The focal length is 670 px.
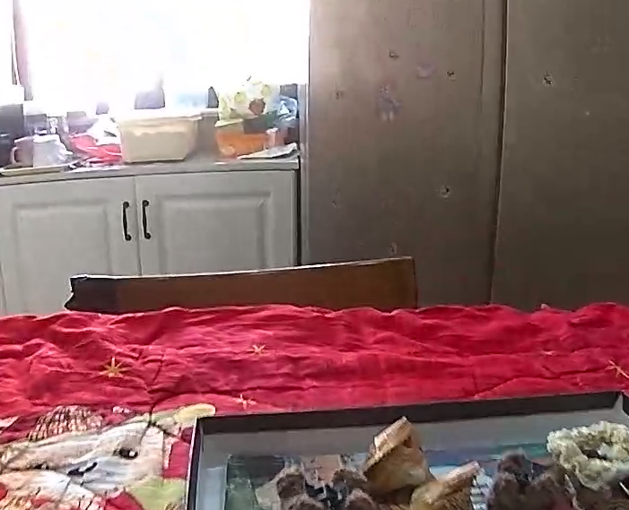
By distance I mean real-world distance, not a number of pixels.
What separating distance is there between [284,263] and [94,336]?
1.287 m

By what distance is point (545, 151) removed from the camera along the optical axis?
4.959ft

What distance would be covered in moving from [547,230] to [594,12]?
55.4cm

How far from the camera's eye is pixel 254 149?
1.989 m

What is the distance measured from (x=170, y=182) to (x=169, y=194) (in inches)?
1.33

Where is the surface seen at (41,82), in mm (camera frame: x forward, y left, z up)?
(2222, 970, 649)

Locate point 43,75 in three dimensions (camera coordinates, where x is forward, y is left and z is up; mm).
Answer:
(2219, 963, 675)

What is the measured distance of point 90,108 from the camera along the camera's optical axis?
2163mm

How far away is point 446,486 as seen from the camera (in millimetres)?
345

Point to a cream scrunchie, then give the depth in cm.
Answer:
[592,445], 41.2 cm

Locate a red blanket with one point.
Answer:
(330, 356)

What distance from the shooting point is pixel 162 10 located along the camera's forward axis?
2.189 meters

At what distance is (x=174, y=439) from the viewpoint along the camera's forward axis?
1.553 ft

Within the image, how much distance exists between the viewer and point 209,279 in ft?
2.924

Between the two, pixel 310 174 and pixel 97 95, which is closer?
pixel 310 174

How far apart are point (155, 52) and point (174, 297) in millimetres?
1589

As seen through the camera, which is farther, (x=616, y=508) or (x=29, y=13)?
(x=29, y=13)

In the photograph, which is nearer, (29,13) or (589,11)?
(589,11)

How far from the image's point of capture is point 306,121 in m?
1.490
